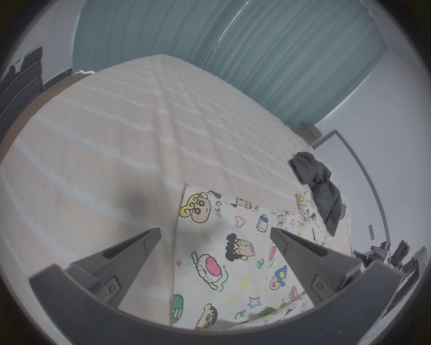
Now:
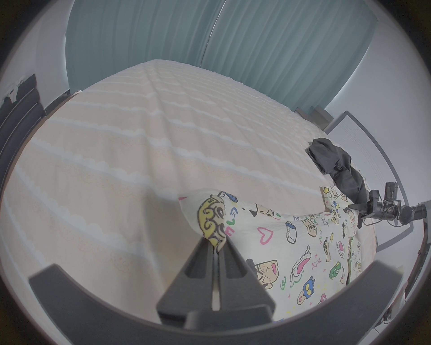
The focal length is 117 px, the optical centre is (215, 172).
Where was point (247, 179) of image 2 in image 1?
[232, 178]
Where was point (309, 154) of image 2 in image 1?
[291, 165]
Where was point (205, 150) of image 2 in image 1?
[201, 151]
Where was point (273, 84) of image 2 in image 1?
[269, 95]
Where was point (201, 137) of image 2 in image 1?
[199, 139]
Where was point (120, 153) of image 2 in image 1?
[130, 144]
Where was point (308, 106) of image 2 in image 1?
[299, 121]
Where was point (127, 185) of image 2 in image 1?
[136, 171]
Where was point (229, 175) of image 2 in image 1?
[219, 174]
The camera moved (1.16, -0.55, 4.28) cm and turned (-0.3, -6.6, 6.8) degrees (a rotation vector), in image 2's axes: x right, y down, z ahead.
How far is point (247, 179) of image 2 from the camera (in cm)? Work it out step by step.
In image 1: (232, 178)
Lens distortion: small
With the camera's turn undone = (232, 178) rotated by (0.3, 6.6, -6.8) degrees = (247, 175)
Parallax in y = 175 - 179 = -4 px, too small to triangulate
Depth by eye ≈ 20.0 cm
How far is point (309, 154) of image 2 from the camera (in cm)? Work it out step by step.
In image 1: (291, 165)
Lens distortion: too large to triangulate
Depth by eye ≈ 38.7 cm
